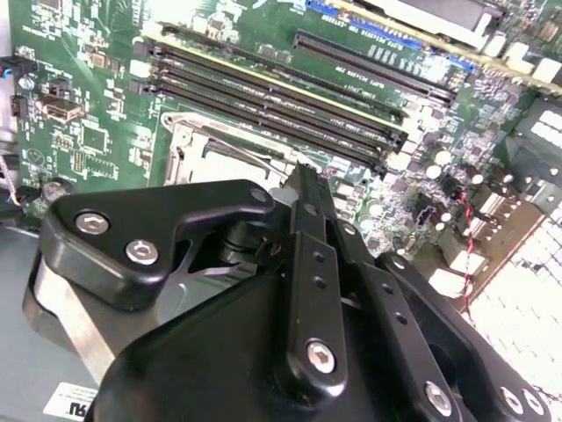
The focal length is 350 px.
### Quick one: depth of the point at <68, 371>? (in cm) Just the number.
19.1

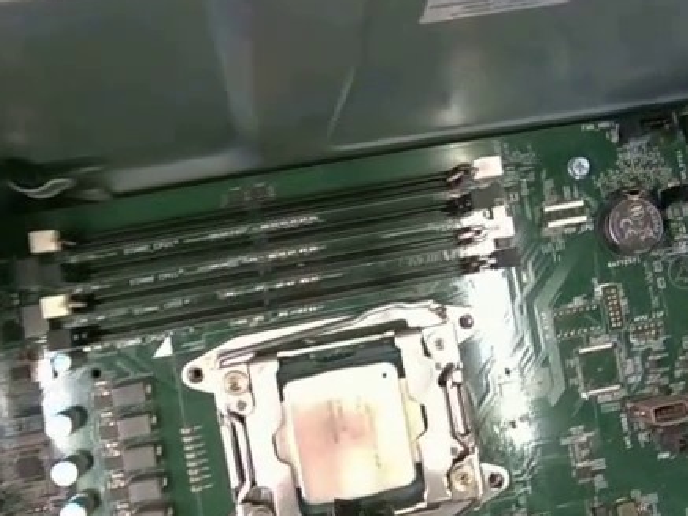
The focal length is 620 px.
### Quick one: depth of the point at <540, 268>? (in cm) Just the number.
22.4

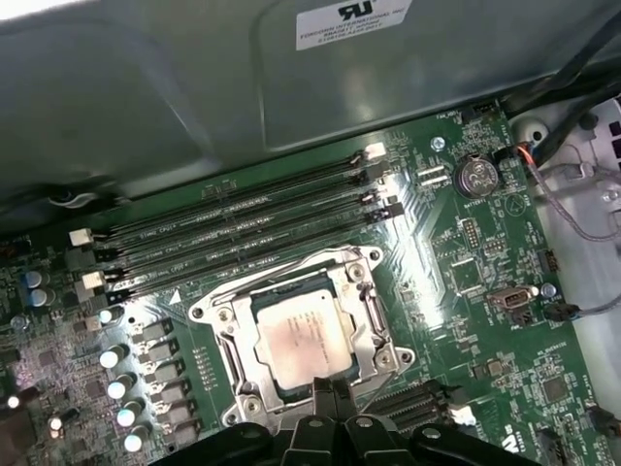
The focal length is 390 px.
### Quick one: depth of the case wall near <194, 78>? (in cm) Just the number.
10.3

